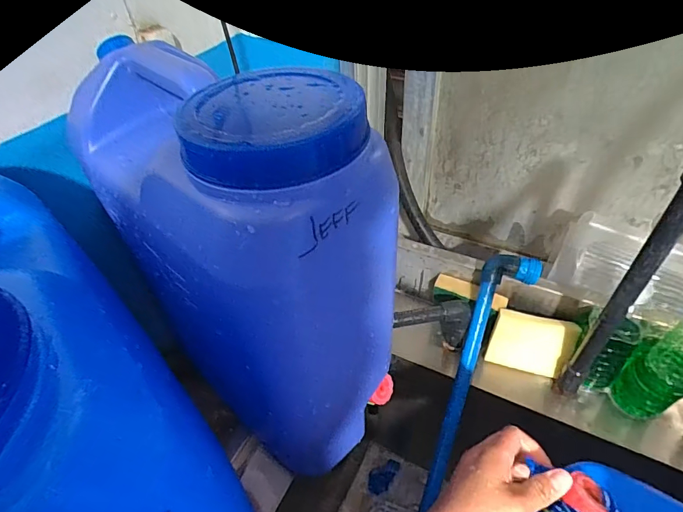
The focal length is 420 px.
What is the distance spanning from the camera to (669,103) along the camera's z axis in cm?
49.6

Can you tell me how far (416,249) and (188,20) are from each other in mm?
430

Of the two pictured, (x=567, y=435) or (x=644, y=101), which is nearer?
(x=644, y=101)

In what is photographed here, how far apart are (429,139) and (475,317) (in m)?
0.287

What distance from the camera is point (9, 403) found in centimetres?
13.6

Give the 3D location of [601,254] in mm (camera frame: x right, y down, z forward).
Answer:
(337, -2, 556)

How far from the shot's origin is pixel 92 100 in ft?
1.206

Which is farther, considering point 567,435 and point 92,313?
point 567,435

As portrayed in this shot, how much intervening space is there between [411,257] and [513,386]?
23.1cm

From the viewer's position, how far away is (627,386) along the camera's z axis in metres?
0.536

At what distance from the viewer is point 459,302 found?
57.7 cm

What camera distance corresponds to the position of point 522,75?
1.796 feet

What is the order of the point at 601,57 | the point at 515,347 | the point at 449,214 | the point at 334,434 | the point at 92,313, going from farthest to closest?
the point at 449,214 → the point at 515,347 → the point at 601,57 → the point at 334,434 → the point at 92,313

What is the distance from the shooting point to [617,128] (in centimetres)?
53.8

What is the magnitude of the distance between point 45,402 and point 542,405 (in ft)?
1.984

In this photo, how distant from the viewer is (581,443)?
23.17 inches

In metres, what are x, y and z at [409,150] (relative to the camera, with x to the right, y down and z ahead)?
(0.110, -0.173, 0.694)

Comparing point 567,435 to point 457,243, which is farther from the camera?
point 457,243

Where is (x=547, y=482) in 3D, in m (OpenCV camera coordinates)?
(0.160, 0.176, 0.333)

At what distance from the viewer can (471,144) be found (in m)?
0.647

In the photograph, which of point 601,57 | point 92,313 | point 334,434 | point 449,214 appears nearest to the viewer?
point 92,313

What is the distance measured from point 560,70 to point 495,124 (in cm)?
10.4

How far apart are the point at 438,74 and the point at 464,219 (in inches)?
9.55
